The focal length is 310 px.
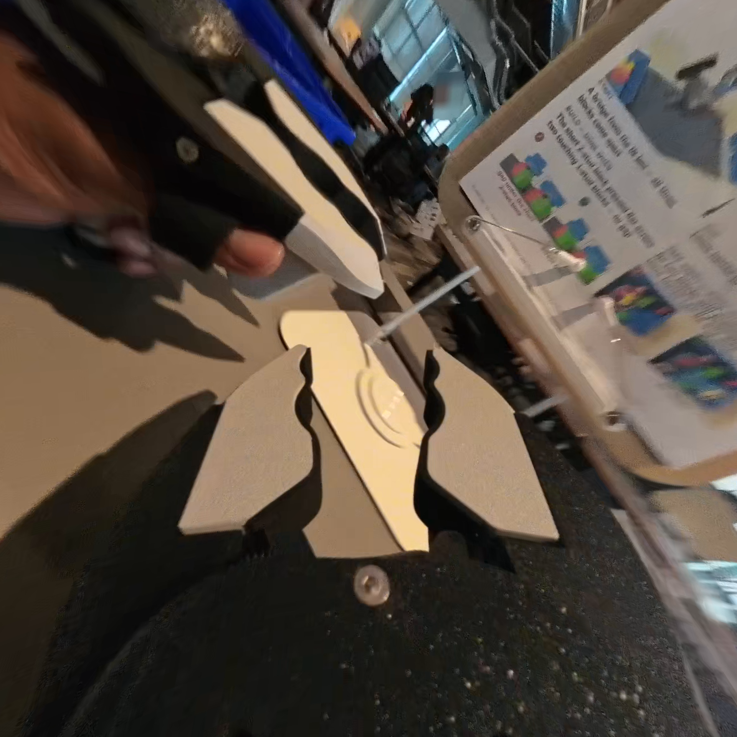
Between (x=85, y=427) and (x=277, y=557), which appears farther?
(x=85, y=427)

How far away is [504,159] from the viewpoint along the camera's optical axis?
26.1 cm

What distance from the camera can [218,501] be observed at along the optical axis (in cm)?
6.5

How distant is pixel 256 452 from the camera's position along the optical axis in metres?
0.077

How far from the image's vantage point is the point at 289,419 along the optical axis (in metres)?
0.087

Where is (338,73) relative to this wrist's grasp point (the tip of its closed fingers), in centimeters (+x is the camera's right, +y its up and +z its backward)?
(-17.8, 173.0, -167.5)

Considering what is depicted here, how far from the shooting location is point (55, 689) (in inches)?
1.65

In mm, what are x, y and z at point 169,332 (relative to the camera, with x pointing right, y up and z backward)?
(-116, 21, -181)

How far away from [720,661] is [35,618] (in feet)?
2.027

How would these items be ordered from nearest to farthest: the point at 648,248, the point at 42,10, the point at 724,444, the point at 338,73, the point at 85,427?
the point at 42,10, the point at 85,427, the point at 724,444, the point at 648,248, the point at 338,73

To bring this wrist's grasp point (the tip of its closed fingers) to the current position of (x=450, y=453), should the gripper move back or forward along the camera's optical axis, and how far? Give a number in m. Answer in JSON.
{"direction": "back", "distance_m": 0.065}

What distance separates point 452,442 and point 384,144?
496.0 centimetres

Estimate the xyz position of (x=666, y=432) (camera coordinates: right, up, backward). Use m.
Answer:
(0.208, -0.045, -0.216)

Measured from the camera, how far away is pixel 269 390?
0.098m

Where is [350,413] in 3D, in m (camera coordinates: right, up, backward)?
(-0.015, -0.038, -0.261)

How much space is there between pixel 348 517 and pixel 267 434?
0.148 meters

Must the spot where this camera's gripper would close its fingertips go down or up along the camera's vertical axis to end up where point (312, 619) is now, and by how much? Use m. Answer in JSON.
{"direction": "down", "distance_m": 0.045}

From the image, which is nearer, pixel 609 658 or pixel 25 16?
pixel 609 658

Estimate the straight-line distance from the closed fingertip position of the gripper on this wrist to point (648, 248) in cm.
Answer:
24.3

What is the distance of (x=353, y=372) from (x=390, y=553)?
0.495ft

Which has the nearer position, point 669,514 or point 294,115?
point 294,115

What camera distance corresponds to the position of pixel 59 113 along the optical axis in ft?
0.294

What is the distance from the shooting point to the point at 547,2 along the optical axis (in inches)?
152.22

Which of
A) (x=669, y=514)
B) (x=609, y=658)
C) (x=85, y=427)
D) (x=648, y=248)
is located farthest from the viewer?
(x=669, y=514)

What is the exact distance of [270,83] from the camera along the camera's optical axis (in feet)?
0.451

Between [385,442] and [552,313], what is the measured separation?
0.181 m

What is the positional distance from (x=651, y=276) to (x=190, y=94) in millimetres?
303
